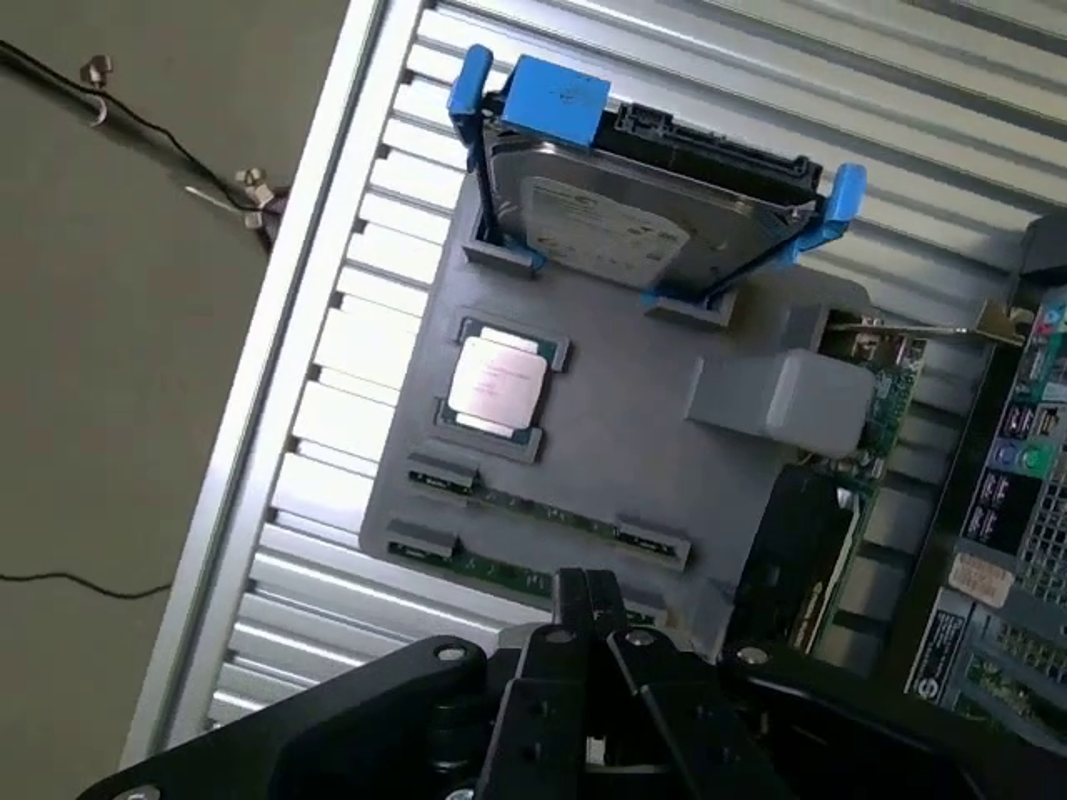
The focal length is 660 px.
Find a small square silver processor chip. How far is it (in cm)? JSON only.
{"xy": [497, 379], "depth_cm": 32.1}
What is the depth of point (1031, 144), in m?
0.342
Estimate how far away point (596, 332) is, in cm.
33.5
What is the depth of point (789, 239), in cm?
20.6
